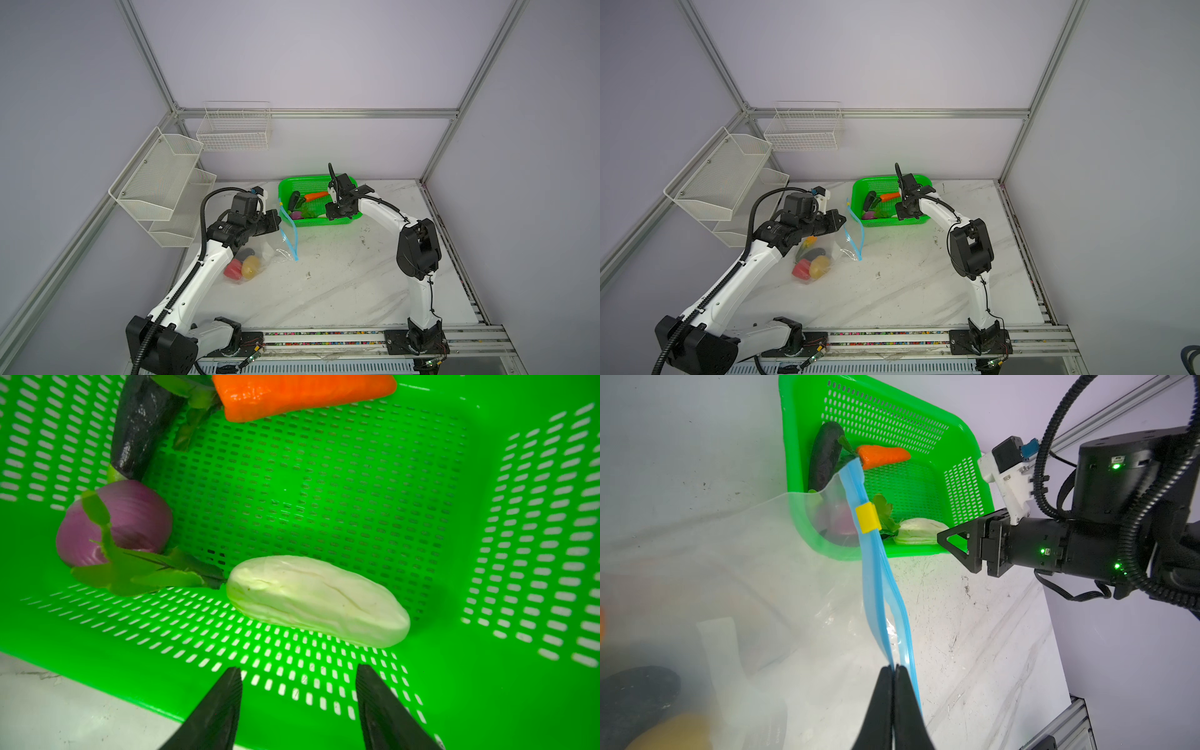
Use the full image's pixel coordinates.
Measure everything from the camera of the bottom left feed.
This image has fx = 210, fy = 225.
If we only count the gripper's forward direction, how far is the green basket seen at x=519, y=505 from the fingertips?
a. 5 in
b. 3 in
Answer:
b.
The radish seen at x=318, y=599 — how far ahead of the fingertips along the approach axis?
a. 4 in
b. 2 in
Answer:
b.
how much sideways and how much vertical for the gripper to target the green basket seen at x=519, y=505
a. right by 6 in and up by 2 in
b. right by 6 in and down by 2 in
c. left by 6 in and up by 2 in
d. left by 6 in and down by 2 in
Answer:
a.
Am I to the right of the radish seen at x=318, y=599, meaning I should slide left?
a. No
b. Yes
Answer:
a.
